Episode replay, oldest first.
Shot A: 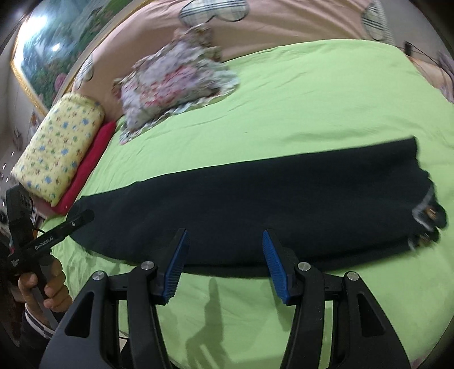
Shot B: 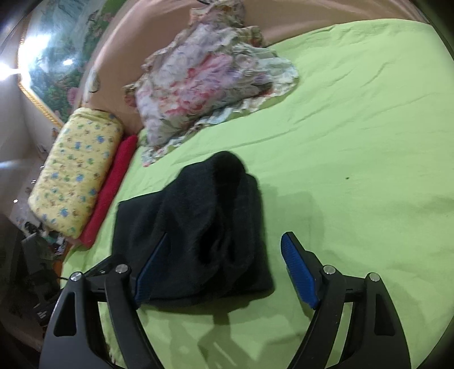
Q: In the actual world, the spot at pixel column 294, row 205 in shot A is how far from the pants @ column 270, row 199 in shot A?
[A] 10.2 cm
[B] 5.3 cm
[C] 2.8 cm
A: C
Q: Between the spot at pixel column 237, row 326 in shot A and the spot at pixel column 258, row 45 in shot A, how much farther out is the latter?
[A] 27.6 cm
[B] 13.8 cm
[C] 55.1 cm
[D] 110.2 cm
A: A
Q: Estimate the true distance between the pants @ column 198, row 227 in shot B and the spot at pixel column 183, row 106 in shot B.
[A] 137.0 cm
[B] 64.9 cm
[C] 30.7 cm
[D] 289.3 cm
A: C
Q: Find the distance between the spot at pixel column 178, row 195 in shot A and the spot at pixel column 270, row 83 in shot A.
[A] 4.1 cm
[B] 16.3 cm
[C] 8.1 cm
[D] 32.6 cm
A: D
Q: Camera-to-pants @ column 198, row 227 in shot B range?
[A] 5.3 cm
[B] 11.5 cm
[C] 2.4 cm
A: B
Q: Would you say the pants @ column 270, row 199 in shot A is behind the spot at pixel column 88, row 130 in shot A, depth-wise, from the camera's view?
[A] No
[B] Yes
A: A
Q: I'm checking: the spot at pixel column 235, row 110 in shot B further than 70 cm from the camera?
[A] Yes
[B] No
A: B
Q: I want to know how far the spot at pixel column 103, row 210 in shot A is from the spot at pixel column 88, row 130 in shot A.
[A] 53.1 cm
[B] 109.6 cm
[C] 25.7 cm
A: A
